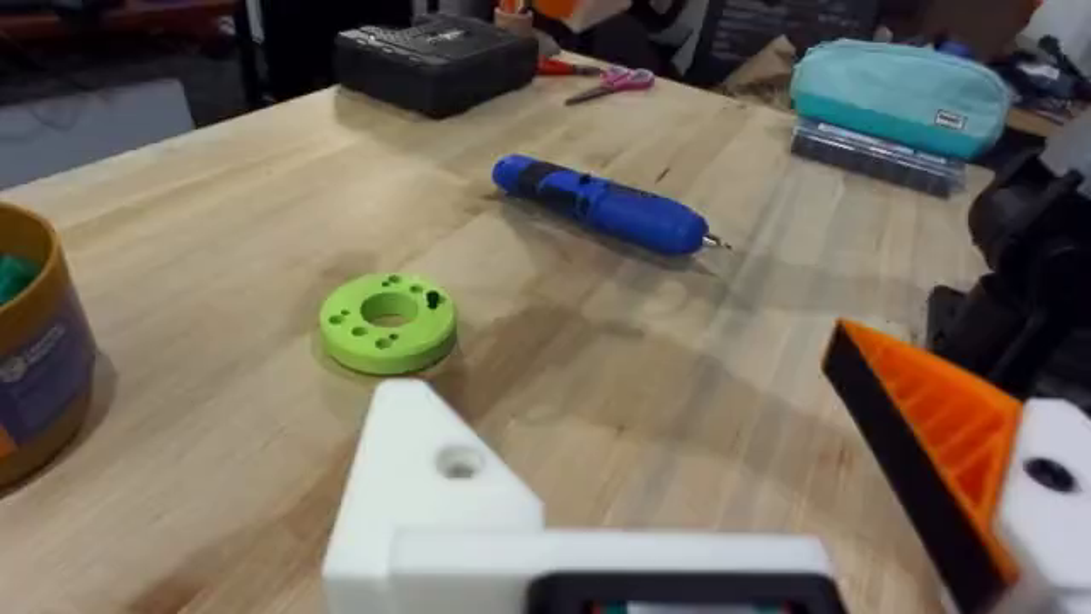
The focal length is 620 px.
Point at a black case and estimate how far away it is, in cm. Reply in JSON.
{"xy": [435, 60], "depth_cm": 70.4}
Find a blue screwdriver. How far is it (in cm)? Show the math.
Location: (597, 196)
Edges: (598, 232), (614, 183)
Apparent size = √((614 - 598)² + (232 - 183)²) = 52 px
Actual size ≈ 4.4 cm
Distance = focal length · actual size / apparent size = 620 · 4.4 / 52 = 52.5 cm
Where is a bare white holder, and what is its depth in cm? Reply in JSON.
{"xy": [440, 497], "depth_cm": 12.2}
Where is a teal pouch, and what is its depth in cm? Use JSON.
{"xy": [887, 92], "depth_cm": 73.7}
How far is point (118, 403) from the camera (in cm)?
34.9
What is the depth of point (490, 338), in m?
0.431
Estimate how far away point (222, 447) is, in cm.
33.3
